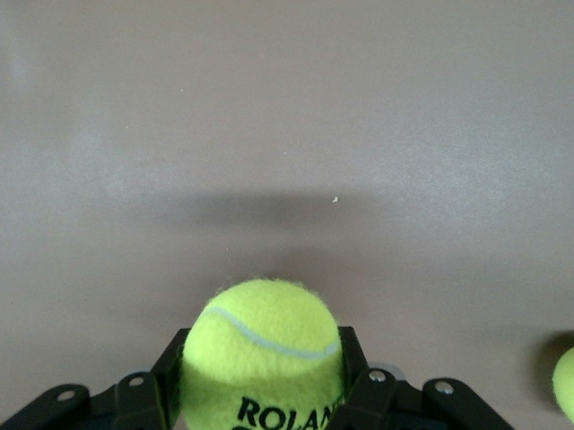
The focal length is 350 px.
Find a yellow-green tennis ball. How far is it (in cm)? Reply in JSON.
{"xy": [262, 360], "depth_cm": 11.2}
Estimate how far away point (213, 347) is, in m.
0.119
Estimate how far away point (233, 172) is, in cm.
31.1
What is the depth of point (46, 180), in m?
0.355
